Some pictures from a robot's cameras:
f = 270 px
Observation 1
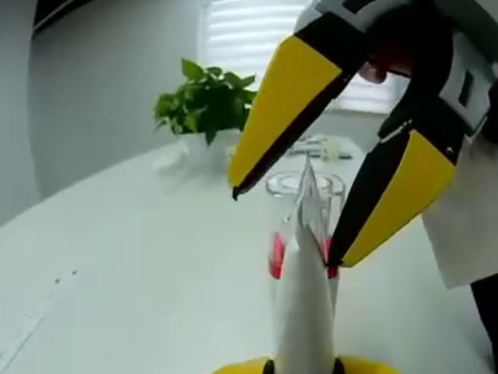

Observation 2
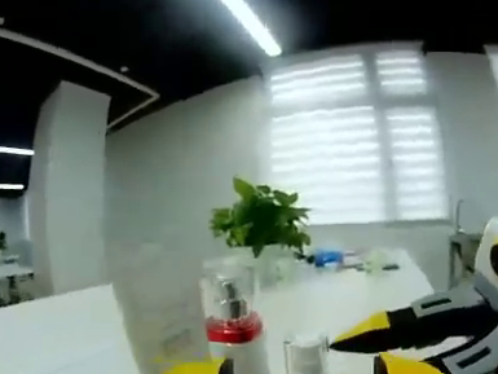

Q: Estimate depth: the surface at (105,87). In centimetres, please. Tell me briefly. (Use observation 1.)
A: Approximately 236 cm.
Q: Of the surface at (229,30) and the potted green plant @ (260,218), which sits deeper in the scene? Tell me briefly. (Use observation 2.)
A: That would be the surface at (229,30).
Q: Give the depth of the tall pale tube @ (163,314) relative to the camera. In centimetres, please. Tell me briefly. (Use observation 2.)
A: I'd say 11 cm.
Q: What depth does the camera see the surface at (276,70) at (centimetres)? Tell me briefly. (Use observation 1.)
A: That's 8 cm.
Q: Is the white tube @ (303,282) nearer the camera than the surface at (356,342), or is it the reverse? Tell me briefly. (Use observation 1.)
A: That would be the white tube @ (303,282).
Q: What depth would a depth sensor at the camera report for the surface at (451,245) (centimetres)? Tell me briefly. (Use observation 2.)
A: 170 cm.
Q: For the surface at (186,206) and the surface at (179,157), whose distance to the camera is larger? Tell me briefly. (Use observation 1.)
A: The surface at (179,157) lies farther out.
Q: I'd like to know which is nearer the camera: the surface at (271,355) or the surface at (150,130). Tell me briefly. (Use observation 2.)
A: It's the surface at (271,355).
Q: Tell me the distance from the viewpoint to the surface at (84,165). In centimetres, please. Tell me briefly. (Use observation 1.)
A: Close to 260 cm.
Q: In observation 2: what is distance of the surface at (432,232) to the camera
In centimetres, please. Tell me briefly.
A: The surface at (432,232) sits about 189 cm away.
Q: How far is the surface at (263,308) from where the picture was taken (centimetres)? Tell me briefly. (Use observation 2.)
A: Around 60 cm.
